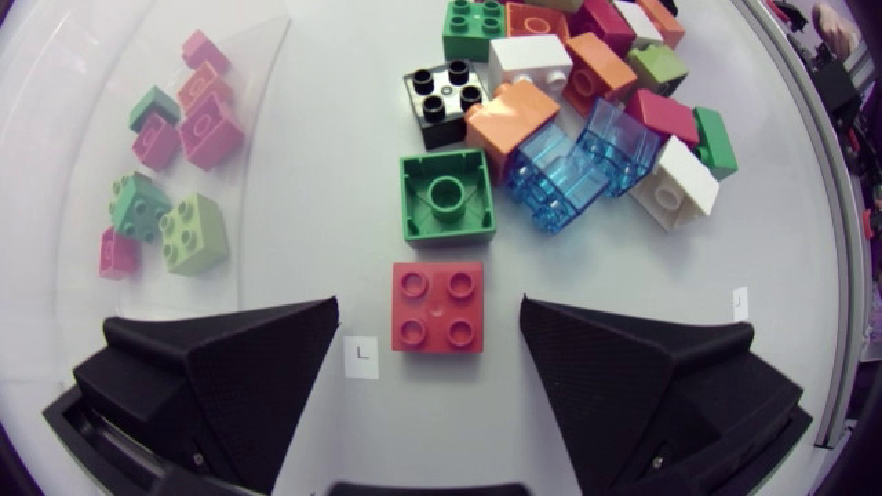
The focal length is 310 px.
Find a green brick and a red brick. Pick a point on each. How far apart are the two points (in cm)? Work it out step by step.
Green brick: at (444, 196), depth: about 11.7 cm
Red brick: at (437, 306), depth: about 10.3 cm
Offset across the image: about 3.8 cm
Depth offset = 11.7 - 10.3 = 1.4 cm
Distance = sqrt(offset across the image^2 + depth offset^2) = sqrt(3.8^2 + 1.4^2) = 4.0 cm
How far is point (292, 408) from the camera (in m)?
0.070
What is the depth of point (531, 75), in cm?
11.2
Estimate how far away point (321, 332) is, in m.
0.094
